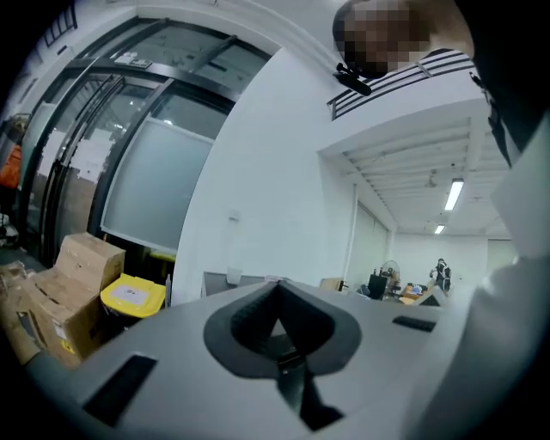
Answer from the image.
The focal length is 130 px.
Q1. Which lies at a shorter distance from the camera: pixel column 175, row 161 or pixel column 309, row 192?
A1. pixel column 175, row 161

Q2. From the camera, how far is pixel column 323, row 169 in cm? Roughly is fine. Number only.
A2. 157

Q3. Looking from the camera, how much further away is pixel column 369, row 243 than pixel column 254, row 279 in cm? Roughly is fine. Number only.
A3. 216

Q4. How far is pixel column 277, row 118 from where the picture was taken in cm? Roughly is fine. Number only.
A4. 119

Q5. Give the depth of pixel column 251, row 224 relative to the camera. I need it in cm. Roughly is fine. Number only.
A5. 107

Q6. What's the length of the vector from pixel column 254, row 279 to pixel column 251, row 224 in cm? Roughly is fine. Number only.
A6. 49

